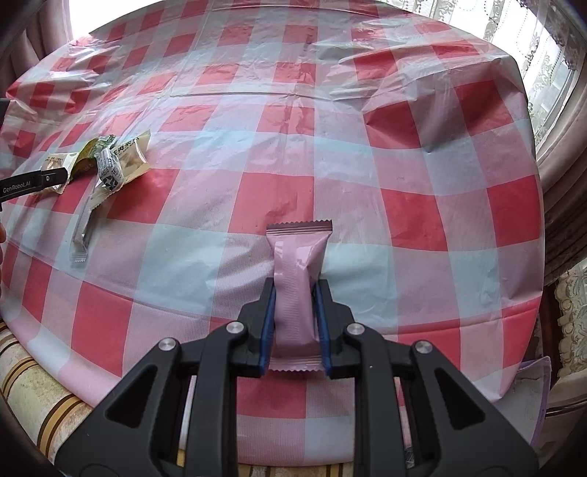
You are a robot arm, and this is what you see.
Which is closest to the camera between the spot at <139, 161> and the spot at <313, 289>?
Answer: The spot at <313, 289>, I think.
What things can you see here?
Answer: I can see a pink wrapped packet between black gripper fingers, a few other wrappers, a red and white checked tablecloth, part of another black tool and some curtains.
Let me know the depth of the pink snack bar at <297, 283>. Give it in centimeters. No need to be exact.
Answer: That's 11 centimeters.
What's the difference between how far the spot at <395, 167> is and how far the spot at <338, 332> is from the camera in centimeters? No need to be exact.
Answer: It's 11 centimeters deeper.
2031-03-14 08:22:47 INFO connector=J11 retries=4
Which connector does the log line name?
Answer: J11
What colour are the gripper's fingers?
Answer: The gripper's fingers are black.
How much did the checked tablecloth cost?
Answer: I can't tell its price from a photo.
